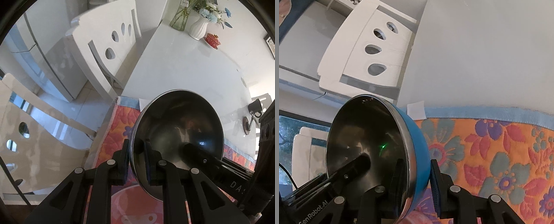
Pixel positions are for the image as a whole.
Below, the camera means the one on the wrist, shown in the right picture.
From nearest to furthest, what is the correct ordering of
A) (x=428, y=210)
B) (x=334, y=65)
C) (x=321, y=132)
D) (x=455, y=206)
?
(x=455, y=206) → (x=428, y=210) → (x=334, y=65) → (x=321, y=132)

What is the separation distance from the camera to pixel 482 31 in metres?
0.217

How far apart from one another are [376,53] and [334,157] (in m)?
0.304

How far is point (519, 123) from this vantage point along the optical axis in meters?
0.142

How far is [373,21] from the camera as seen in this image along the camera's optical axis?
0.324 m

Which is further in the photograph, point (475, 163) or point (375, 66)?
point (375, 66)

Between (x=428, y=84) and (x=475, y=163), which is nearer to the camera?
(x=475, y=163)

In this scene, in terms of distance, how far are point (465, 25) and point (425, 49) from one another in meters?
0.114

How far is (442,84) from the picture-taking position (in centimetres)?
23.3

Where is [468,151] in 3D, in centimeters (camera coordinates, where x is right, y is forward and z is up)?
(7.2, 16.7, -5.2)

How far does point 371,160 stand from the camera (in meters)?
0.147

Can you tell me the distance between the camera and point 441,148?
0.191m

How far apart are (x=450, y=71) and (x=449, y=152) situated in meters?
0.142

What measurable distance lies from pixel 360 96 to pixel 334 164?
0.293 ft

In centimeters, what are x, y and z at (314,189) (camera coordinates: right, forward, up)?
(-9.1, 7.7, -6.4)

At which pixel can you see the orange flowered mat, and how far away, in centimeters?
(511, 160), 13.1 centimeters

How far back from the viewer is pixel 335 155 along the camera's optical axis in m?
0.132

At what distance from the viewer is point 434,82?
0.244m
